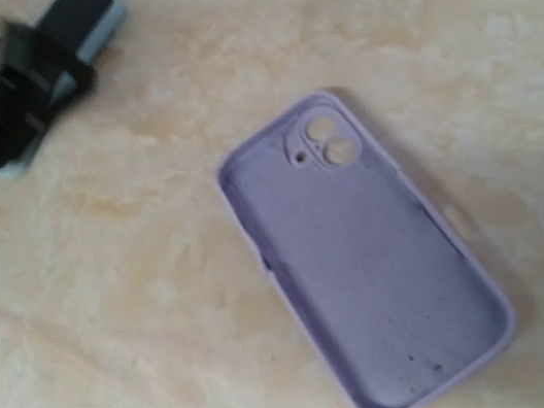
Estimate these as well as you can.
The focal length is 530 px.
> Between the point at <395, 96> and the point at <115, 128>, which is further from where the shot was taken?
point at <115, 128>
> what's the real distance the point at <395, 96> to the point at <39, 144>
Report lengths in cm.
23.5
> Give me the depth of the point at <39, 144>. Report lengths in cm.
33.9
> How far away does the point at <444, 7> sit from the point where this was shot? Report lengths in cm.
26.6
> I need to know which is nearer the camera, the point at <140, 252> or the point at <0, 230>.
point at <140, 252>
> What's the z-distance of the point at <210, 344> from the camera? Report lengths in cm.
24.3
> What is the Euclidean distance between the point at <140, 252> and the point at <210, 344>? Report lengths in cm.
6.6
